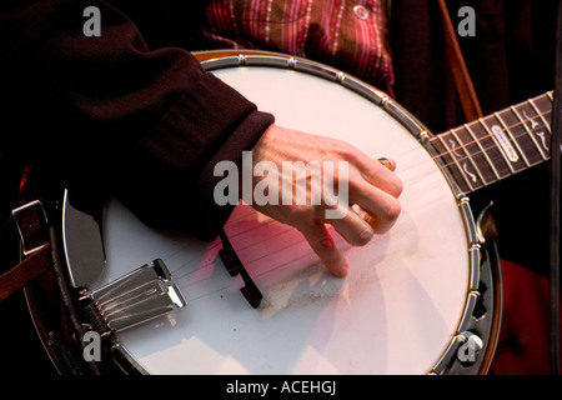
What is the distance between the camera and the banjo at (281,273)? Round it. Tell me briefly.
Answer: The banjo at (281,273) has a depth from the camera of 54 cm.
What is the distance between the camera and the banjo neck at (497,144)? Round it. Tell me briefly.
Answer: The banjo neck at (497,144) has a depth from the camera of 61 cm.
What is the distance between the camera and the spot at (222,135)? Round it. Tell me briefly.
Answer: The spot at (222,135) has a depth from the camera of 52 cm.
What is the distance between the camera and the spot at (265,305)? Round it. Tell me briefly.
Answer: The spot at (265,305) has a depth from the camera of 53 cm.
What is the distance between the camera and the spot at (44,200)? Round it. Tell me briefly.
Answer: The spot at (44,200) has a depth from the camera of 53 cm.
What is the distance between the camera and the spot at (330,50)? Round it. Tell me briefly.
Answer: The spot at (330,50) has a depth from the camera of 66 cm.
